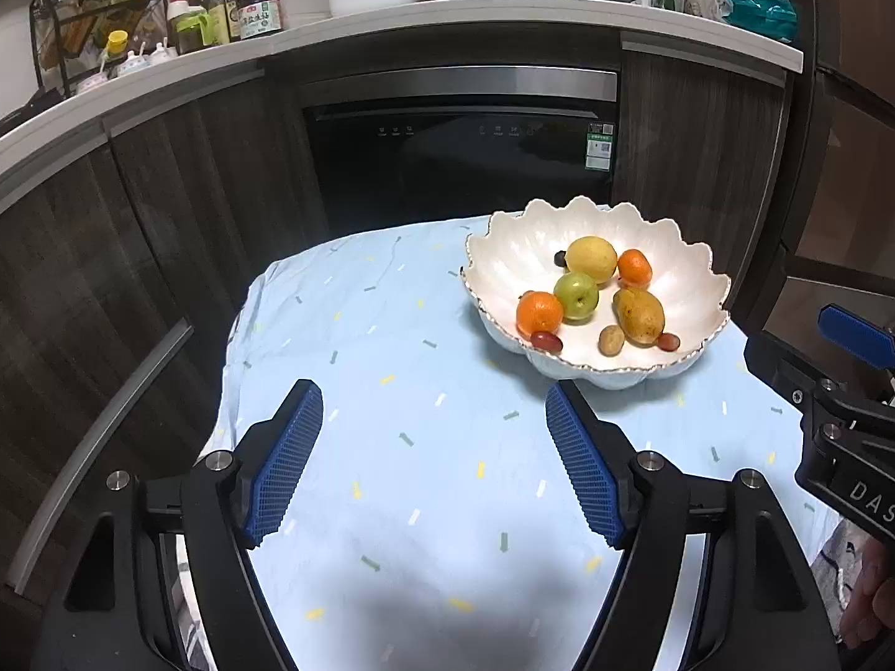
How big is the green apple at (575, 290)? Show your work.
True span ≈ 4.8 cm
Opposite edges: (567, 272), (588, 316)
Apparent span = sqrt((588 - 567)^2 + (316 - 272)^2) = 49 px
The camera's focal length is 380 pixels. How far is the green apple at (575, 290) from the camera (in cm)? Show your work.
Depth = focal length * true span / apparent span = 380 * 4.8 / 49 = 37.2 cm
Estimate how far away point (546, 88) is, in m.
0.533
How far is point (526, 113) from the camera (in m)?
0.571
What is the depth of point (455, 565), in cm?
20.7
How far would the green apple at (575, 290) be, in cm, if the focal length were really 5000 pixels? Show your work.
Depth = focal length * true span / apparent span = 5000 * 4.8 / 49 = 489.8 cm
